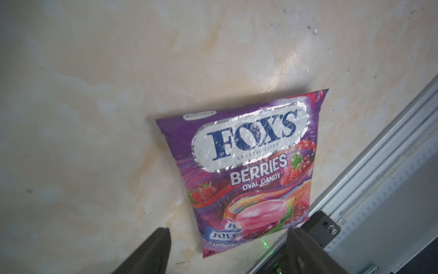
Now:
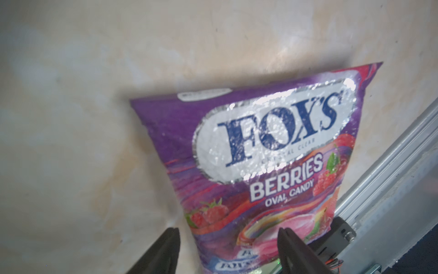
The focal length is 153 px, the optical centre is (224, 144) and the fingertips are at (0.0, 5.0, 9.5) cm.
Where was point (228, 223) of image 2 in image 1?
[216, 200]
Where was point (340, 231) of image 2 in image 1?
[321, 223]
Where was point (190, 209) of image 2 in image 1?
[191, 189]
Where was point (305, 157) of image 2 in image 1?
[271, 156]
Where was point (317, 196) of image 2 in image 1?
[285, 186]
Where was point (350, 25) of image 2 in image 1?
[305, 63]
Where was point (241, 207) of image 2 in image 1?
[224, 189]
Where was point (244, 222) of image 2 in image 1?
[228, 200]
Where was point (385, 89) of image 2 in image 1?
[347, 104]
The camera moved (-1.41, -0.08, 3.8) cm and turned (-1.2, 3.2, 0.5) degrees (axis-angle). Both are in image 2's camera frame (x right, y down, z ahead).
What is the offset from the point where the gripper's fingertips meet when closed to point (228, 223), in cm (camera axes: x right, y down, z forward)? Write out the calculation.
In image 1: (216, 200)
Lens distortion: small
Without the rotation = (216, 200) rotated by (1.2, -3.2, -0.5) degrees = (208, 197)
Parallax in y = 197 - 223 = -26 px
Pixels from centre = 197 - 144 = 53 px
Depth = (focal length * move down - pixels from centre * move ahead) / parallax = (153 * (-0.08) - 53 * 3.8) / (-26) = (-12.24 - 201.4) / (-26) = -213.64 / (-26) = 8.2 cm
Right of the camera ~ 0.2 cm
Down from the camera ~ 3.9 cm
From the fingertips = (right, down, depth) - fingertips = (0.2, 3.9, 8.2) - (0.0, 5.0, 9.5) = (0.2, -1.1, -1.3) cm
Is that point where the fingertips would close? maybe
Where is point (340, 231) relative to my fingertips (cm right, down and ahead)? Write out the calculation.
In image 1: (321, 223)
Lens distortion: small
Without the rotation = (321, 223) rotated by (1.2, -3.2, -0.5) degrees = (309, 216)
Parallax in x = 309 - 340 = -31 px
Pixels from centre = 309 - 224 = 85 px
Depth = (focal length * move right - pixels from centre * move ahead) / parallax = (153 * (-1.41) - 85 * 3.8) / (-31) = (-215.73 - 323) / (-31) = -538.73 / (-31) = 17.4 cm
Right of the camera ~ 13.1 cm
Down from the camera ~ 9.2 cm
From the fingertips = (right, down, depth) - fingertips = (13.1, 9.2, 17.4) - (0.0, 5.0, 9.5) = (13.1, 4.2, 7.9) cm
Is that point where the fingertips would close? no
